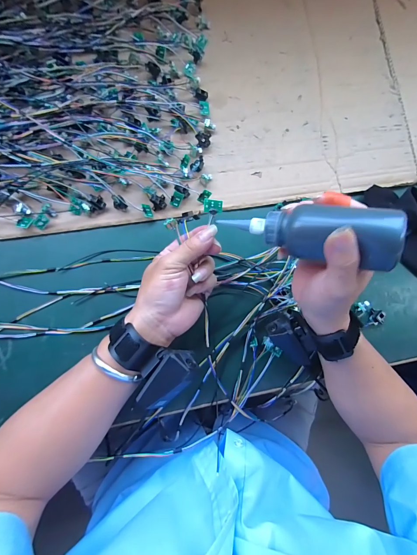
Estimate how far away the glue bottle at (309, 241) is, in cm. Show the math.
Opposite edges: (216, 222), (406, 236)
True size ~ 15.8 cm
Size in the image = sqrt((406 - 216)**2 + (236 - 222)**2) = 191 px
Focal length ~ 280 px
Depth = focal length * true size / size in the image = 280 * 15.8 / 191 = 23.2 cm
